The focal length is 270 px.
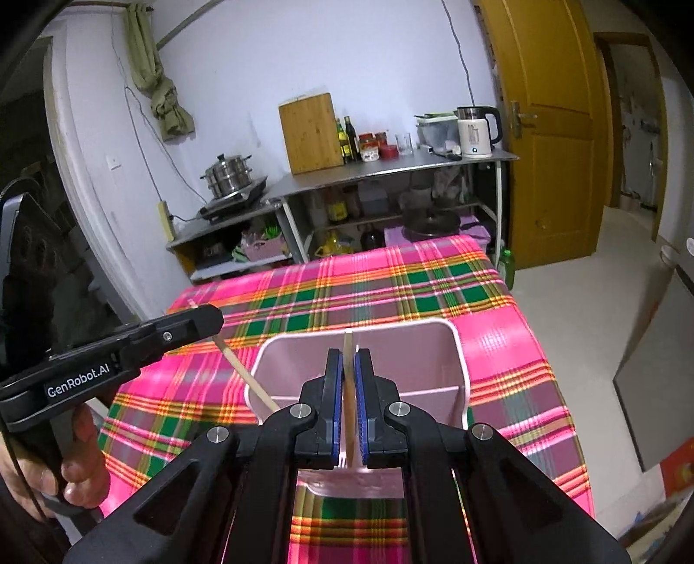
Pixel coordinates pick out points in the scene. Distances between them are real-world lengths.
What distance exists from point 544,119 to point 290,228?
4.677ft

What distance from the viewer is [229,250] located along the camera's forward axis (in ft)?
4.64

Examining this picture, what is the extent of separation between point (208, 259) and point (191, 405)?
129.5cm

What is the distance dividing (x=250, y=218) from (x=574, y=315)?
1.77 metres

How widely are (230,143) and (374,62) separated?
0.99 m

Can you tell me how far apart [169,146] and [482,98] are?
195.1cm

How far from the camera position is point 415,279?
0.46m

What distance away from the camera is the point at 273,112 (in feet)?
4.14

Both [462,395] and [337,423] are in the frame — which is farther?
[462,395]

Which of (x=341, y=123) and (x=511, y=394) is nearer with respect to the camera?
(x=511, y=394)

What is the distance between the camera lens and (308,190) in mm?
1100

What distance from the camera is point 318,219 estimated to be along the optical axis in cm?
150.3

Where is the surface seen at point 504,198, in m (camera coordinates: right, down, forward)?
(0.851, -0.495, 1.184)

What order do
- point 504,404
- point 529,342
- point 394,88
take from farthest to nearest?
1. point 394,88
2. point 529,342
3. point 504,404

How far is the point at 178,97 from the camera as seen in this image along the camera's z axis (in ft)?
3.69

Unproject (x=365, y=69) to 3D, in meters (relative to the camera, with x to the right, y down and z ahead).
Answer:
(0.113, -1.219, 1.089)

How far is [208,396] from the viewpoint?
1.133 feet

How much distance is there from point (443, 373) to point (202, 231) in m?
1.35

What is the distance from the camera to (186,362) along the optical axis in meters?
0.42

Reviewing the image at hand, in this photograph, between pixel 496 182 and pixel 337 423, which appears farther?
pixel 496 182

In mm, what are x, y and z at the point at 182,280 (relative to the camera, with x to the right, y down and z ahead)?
(-967, -63, 1377)

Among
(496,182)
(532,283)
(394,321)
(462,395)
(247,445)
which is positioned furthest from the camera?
(532,283)

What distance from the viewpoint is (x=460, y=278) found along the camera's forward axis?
0.42 metres
